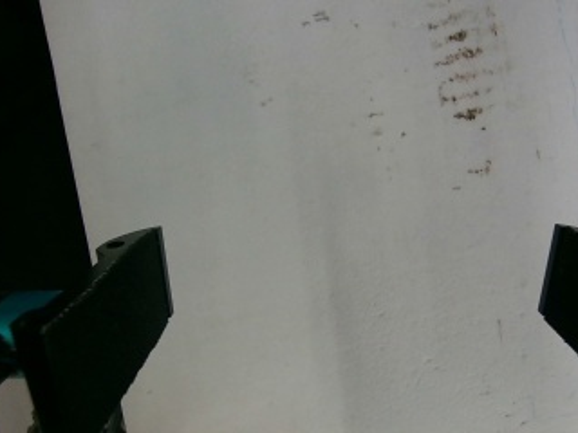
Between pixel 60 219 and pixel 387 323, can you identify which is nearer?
pixel 387 323

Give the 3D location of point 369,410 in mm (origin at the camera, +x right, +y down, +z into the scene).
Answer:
(49, 118, 236)

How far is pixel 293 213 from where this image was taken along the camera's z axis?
23.4 cm

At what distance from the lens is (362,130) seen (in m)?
0.228

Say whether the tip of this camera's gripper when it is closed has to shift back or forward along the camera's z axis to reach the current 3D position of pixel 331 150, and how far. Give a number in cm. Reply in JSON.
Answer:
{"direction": "forward", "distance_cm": 11.9}

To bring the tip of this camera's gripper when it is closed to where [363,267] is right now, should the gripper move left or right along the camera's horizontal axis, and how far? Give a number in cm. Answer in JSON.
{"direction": "right", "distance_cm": 2.9}

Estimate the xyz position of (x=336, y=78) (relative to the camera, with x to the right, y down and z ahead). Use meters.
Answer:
(0.028, -0.081, 0.228)

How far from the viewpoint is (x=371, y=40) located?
22.5cm

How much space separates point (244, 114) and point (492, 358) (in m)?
0.208

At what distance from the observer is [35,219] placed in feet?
0.870

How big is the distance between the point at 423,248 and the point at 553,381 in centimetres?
11.4

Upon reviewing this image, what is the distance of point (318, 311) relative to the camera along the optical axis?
0.235 metres

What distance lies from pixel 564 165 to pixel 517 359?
119 mm

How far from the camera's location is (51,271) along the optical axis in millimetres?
270

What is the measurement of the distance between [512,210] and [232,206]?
0.166 metres

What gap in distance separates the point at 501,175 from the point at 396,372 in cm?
13.3

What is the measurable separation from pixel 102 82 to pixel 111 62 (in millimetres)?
13

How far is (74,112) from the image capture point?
0.242 m

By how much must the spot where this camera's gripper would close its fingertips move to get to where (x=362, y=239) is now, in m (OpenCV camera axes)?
(0.028, 0.007, 0.120)

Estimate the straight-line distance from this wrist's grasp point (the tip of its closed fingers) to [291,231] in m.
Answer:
0.124

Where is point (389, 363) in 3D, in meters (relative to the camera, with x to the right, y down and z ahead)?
(0.061, 0.089, 0.233)

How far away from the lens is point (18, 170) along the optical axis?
0.260 meters

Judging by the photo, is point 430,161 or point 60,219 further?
point 60,219

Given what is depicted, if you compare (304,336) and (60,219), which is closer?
(304,336)

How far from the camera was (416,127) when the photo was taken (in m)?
0.226
